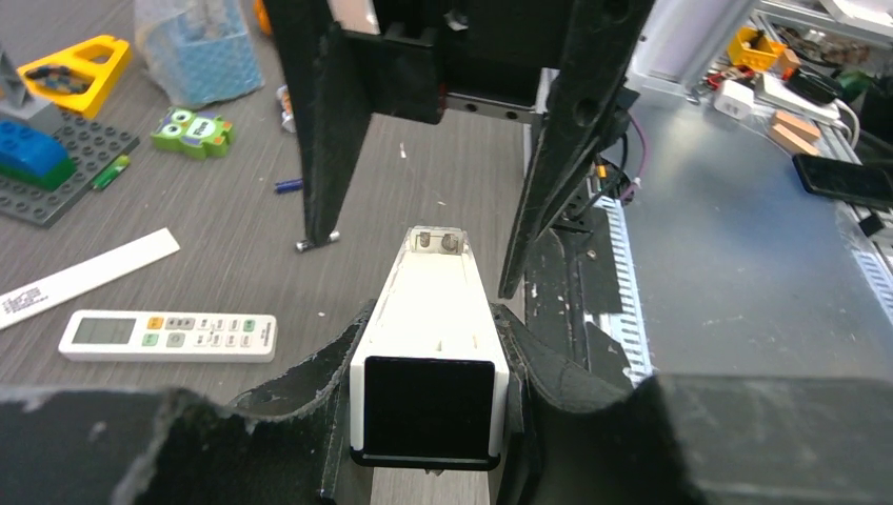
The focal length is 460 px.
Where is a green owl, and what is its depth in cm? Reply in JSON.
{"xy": [194, 134], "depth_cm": 47.4}
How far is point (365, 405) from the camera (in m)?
0.09
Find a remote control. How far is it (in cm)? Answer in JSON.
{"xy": [110, 336], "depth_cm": 34.1}
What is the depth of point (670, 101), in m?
0.75
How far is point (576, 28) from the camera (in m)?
0.14
